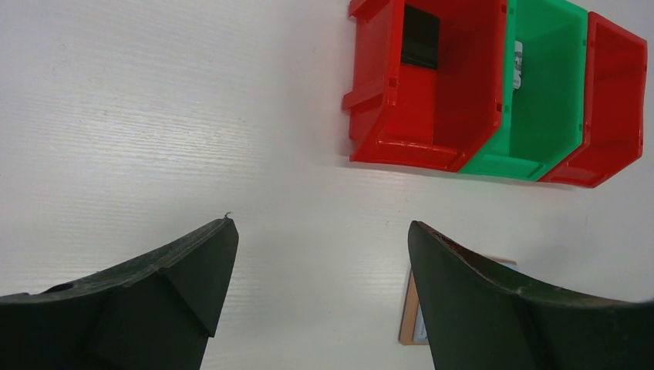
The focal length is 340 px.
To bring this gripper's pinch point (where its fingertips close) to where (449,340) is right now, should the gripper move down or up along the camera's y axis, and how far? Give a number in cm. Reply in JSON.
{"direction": "down", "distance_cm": 2.7}

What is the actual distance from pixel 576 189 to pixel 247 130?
46.3cm

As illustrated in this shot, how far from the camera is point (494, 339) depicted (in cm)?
6.8

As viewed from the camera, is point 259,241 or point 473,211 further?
point 473,211

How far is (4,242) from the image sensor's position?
0.212 m

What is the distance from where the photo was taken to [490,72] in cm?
29.4

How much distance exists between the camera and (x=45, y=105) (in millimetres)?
219

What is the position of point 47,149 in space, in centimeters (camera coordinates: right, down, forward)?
(-18.9, -2.6, 22.0)

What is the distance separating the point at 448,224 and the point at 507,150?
127 millimetres

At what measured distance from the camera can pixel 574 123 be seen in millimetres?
339

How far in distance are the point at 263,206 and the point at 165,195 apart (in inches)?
2.96

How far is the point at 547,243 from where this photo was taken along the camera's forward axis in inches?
17.43

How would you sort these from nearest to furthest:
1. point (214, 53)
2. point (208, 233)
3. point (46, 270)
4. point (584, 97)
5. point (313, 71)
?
point (208, 233), point (46, 270), point (214, 53), point (313, 71), point (584, 97)

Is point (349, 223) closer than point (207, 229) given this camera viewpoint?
No

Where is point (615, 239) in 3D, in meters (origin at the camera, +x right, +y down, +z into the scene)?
(0.441, 0.078, 0.513)

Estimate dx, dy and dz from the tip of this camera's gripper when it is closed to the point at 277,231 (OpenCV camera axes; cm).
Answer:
(-4.2, 2.0, 13.8)

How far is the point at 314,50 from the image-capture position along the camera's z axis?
0.981ft

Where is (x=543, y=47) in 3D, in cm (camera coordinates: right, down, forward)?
(23.9, -16.0, 37.4)

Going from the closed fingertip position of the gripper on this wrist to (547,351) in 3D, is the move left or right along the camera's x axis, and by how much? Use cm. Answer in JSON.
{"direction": "right", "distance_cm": 4.0}

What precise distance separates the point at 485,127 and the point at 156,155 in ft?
0.893

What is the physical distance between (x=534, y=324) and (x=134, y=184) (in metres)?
0.259

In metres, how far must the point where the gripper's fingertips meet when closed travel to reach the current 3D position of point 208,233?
0.049

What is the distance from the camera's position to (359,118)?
0.955 feet

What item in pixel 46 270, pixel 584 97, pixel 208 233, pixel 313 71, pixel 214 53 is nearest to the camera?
pixel 208 233

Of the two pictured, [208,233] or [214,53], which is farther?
[214,53]

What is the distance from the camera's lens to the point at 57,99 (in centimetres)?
22.2

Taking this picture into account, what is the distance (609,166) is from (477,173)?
0.678 ft
